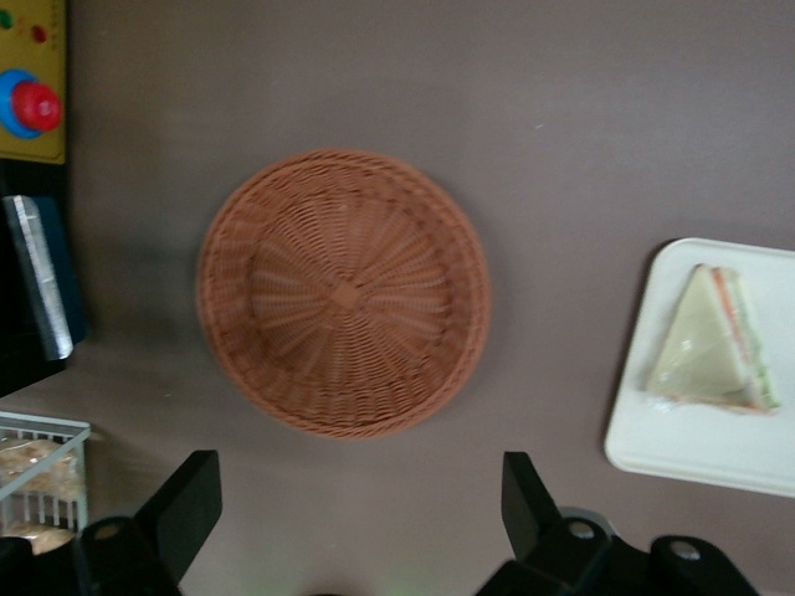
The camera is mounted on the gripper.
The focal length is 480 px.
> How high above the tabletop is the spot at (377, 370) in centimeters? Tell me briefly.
Its height is 2 centimeters.
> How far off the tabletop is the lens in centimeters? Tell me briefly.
It's 51 centimeters up.
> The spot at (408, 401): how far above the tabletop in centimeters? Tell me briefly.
It's 4 centimeters up.
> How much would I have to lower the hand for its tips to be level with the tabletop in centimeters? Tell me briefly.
The drop is 36 centimeters.
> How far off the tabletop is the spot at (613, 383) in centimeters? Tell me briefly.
Its height is 0 centimeters.
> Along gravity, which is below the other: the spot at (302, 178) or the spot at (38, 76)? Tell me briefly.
The spot at (302, 178) is lower.
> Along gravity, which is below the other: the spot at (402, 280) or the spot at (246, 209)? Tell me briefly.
It's the spot at (402, 280).
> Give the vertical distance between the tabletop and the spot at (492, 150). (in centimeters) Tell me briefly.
It's 0 centimeters up.
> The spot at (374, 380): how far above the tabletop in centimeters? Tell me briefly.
It's 2 centimeters up.
